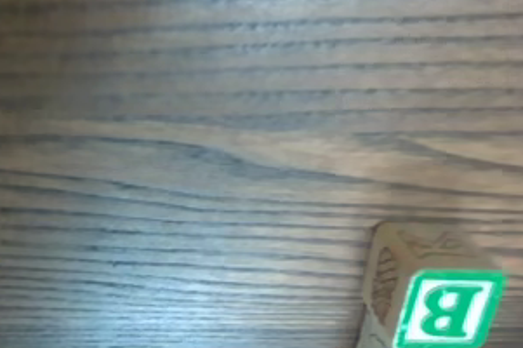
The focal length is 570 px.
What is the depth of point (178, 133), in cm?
16.5
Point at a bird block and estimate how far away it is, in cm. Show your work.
Position in the image: (435, 284)
Opposite edges: (363, 284), (502, 290)
Size in pixels = √((502 - 363)² + (290 - 284)²) = 139 px
Real size ≈ 4.2 cm
Depth = focal length × real size / size in pixels = 570 × 4.2 / 139 = 17.2 cm
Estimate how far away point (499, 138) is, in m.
0.179
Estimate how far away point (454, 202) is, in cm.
18.7
